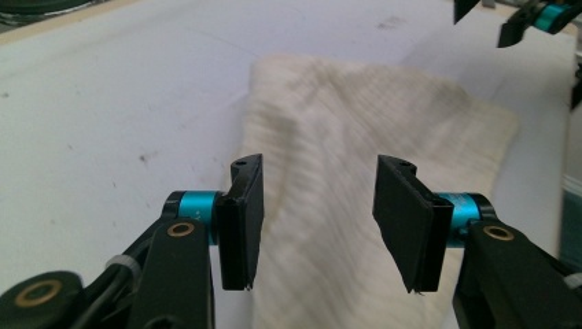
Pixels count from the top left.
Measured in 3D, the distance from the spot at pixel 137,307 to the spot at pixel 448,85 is 33.4 cm.
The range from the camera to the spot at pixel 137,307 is 4.9 cm.
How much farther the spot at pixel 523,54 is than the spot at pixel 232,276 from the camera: 28.1 cm.
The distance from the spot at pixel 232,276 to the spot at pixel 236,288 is 0.4 cm.
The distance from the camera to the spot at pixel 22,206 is 18.6 cm.
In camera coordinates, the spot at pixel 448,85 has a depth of 30.5 cm.
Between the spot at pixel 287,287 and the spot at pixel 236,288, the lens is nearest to the spot at pixel 236,288.
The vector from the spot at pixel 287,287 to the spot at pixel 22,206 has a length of 17.4 cm.
